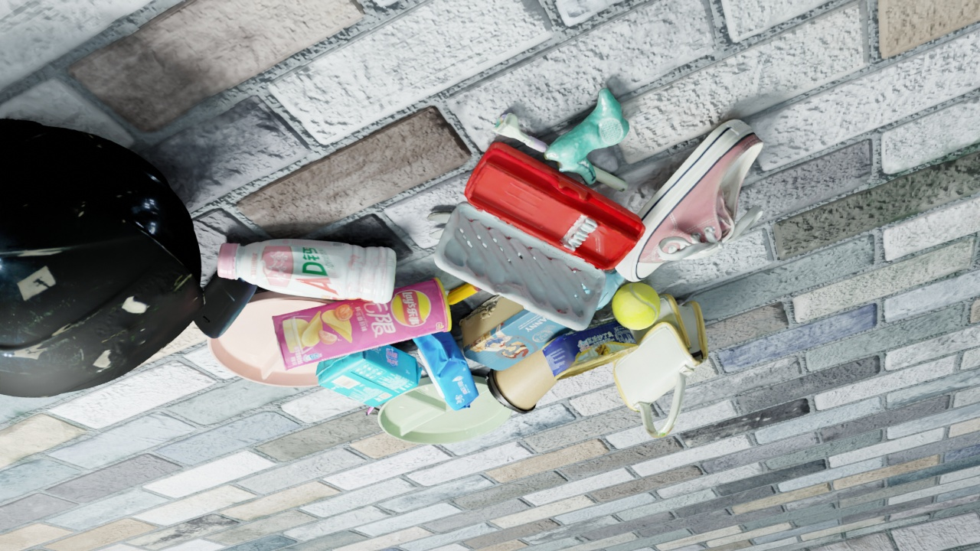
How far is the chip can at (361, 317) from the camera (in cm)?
87.5
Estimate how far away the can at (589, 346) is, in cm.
97.8
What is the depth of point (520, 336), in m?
0.93
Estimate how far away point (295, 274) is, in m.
0.78
